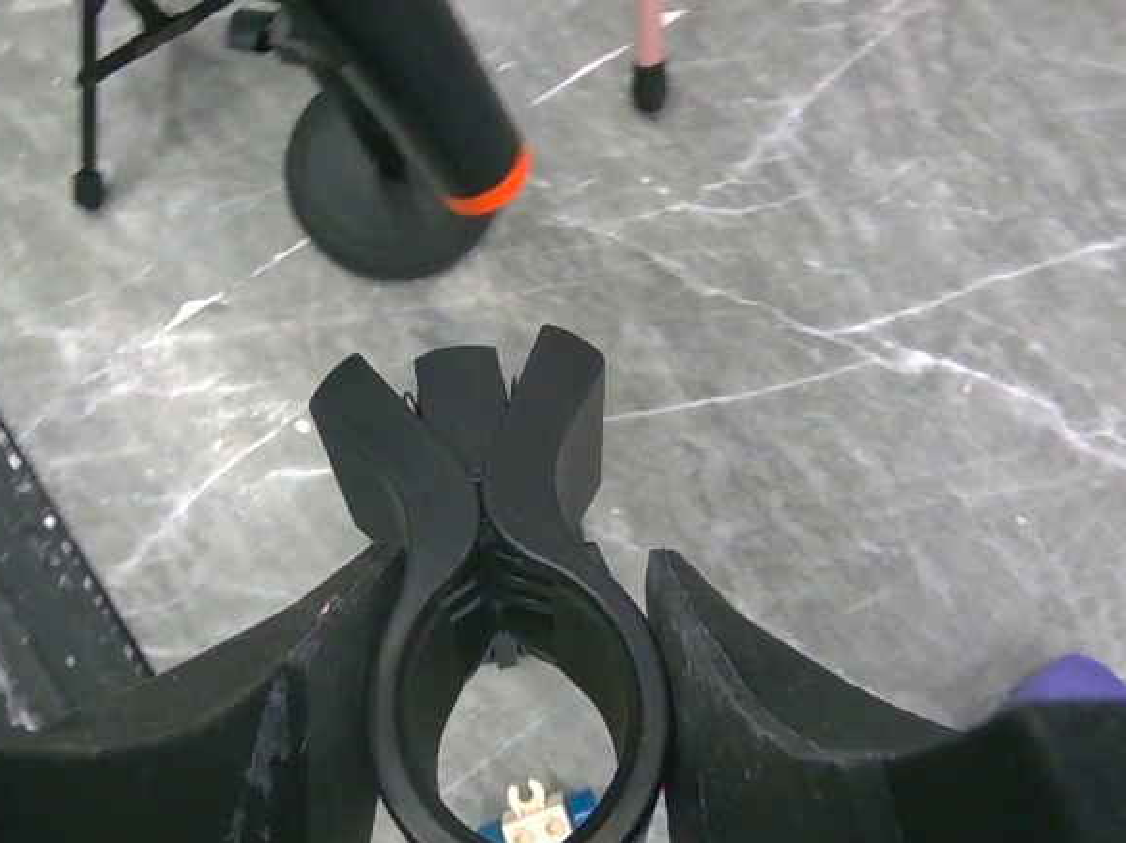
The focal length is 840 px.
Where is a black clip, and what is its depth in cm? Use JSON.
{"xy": [471, 471], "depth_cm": 14.0}
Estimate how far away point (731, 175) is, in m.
0.454
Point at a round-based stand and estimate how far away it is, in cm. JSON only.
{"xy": [381, 221], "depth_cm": 43.2}
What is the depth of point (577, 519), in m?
0.144
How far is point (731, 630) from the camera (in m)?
0.100
